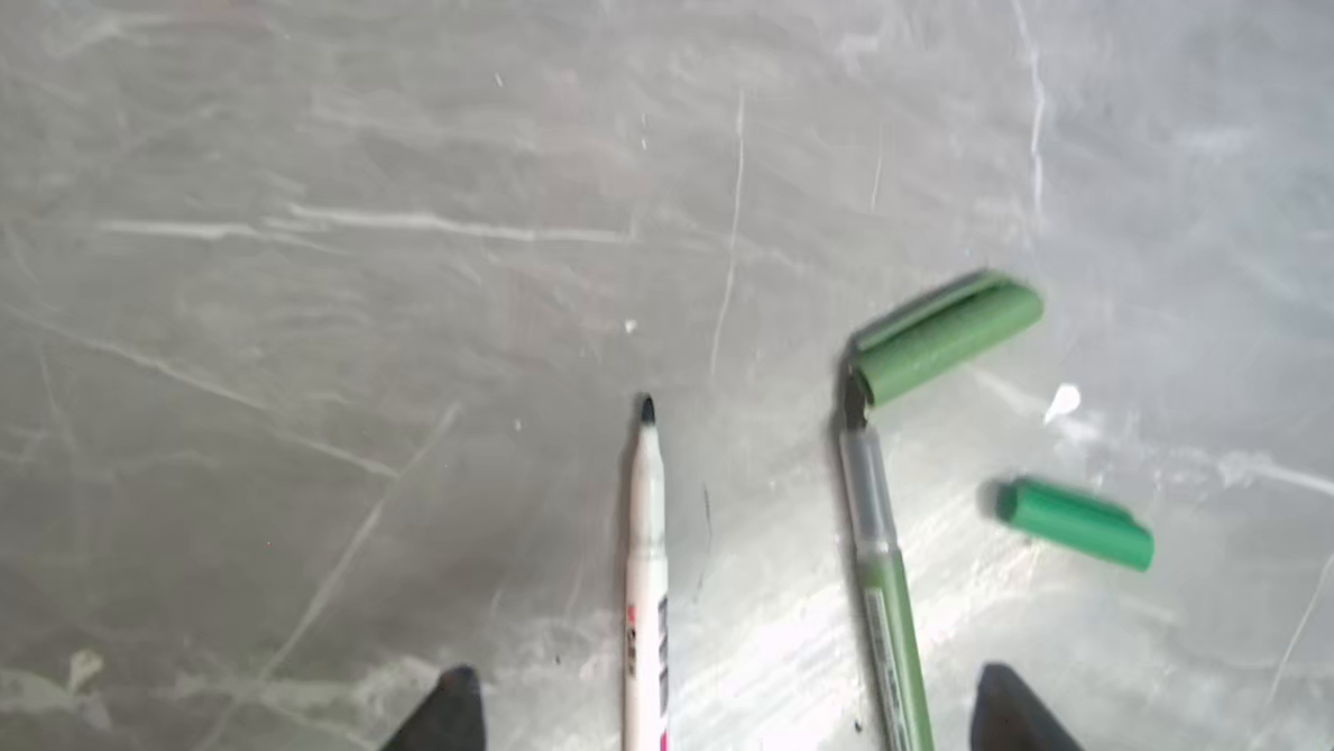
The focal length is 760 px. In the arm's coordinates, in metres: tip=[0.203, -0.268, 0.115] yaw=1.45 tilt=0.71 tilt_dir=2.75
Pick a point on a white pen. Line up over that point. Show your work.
White pen: at (649, 671)
Spot straight below the gripper: (649, 589)
Gap right in the image: about 0.000 m
Gap up in the image: about -0.017 m
Image right, in the arm's axes = (cos(yaw), sin(yaw)) = (cos(1.45), sin(1.45)) = (0.121, 0.993)
Image up, in the arm's axes = (-sin(yaw), cos(yaw)) = (-0.993, 0.121)
Move = gap right * image right + gap up * image up = 0.000 * (0.121, 0.993) + (-0.017) * (-0.993, 0.121) = (0.017, -0.002) m
New position = tip + move = (0.203, -0.268) + (0.017, -0.002) = (0.220, -0.270) m
Distance to move = sqrt(0.017^2 + (-0.002)^2) = 0.017 m
Lined up already (within 0.02 m)? 0.017 < 0.02, so yes
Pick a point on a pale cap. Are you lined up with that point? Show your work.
Pale cap: at (946, 335)
Spot straight below the gripper: (649, 589)
Gap right in the image: about 0.078 m
Gap up in the image: about 0.059 m
Image right, in the arm's axes = (cos(yaw), sin(yaw)) = (cos(1.45), sin(1.45)) = (0.121, 0.993)
Image up, in the arm's axes = (-sin(yaw), cos(yaw)) = (-0.993, 0.121)
Move = gap right * image right + gap up * image up = 0.078 * (0.121, 0.993) + 0.059 * (-0.993, 0.121) = (-0.049, 0.085) m
New position = tip + move = (0.203, -0.268) + (-0.049, 0.085) = (0.154, -0.183) m
Distance to move = sqrt((-0.049)^2 + 0.085^2) = 0.098 m
Lined up (within 0.02 m)? 0.098 >= 0.02, so no
